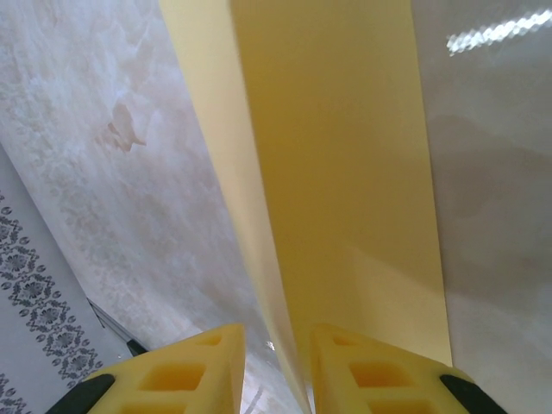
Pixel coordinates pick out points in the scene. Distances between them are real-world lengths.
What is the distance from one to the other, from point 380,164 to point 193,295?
0.197 m

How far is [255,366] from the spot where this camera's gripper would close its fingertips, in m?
0.143

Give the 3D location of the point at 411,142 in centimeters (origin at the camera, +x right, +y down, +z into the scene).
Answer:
(3.2, -1.6, 8.0)

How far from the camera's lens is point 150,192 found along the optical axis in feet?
0.702

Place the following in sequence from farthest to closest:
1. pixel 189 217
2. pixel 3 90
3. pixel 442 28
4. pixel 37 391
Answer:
pixel 37 391, pixel 3 90, pixel 189 217, pixel 442 28

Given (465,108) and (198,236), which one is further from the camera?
(198,236)

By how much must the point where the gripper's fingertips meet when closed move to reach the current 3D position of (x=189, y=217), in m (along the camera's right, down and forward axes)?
(-0.050, -0.031, 0.099)

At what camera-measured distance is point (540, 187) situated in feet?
0.233

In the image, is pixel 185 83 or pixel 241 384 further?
pixel 185 83

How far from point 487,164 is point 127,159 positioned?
20.2 cm

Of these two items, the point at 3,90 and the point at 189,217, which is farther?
the point at 3,90

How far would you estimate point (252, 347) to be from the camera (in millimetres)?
211

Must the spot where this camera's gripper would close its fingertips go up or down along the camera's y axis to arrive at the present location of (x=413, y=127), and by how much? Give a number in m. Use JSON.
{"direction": "up", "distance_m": 0.055}

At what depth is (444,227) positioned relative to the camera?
0.090 meters

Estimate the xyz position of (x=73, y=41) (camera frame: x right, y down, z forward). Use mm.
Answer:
(-118, -98, 195)

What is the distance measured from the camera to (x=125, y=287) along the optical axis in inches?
15.03

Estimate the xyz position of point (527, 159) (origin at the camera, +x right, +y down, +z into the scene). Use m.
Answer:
(0.053, -0.011, 0.071)

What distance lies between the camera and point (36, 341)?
24.14 inches

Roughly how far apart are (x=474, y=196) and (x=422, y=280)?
0.026 meters

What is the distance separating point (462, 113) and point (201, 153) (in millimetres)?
110

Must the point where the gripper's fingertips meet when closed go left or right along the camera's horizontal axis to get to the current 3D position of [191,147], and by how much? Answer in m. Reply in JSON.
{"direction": "left", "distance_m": 0.040}

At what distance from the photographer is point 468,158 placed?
0.257ft

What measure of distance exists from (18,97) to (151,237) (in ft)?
0.752

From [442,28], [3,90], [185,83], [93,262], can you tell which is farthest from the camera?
[93,262]

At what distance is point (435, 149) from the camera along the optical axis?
82 millimetres

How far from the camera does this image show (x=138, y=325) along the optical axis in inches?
16.85

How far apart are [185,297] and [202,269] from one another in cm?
5.7
